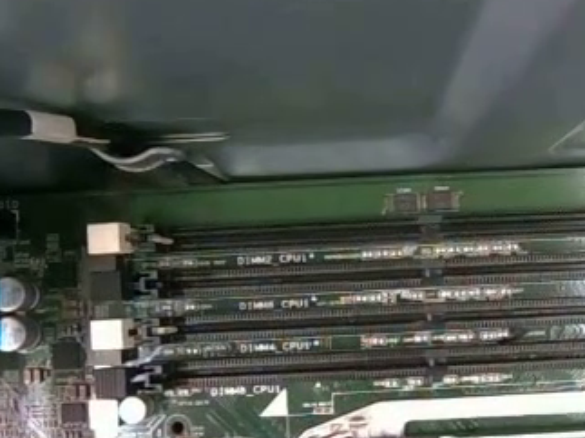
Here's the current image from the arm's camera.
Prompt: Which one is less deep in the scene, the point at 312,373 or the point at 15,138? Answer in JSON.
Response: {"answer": "point at 15,138"}

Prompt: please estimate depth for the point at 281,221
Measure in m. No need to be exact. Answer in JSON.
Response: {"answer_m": 0.17}

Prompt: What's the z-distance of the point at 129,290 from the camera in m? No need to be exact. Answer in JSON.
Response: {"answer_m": 0.16}

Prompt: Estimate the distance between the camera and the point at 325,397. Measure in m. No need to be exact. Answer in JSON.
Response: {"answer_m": 0.16}

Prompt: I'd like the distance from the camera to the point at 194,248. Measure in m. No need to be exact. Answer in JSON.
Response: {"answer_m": 0.17}

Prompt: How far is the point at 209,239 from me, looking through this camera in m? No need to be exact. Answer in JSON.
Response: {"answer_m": 0.17}

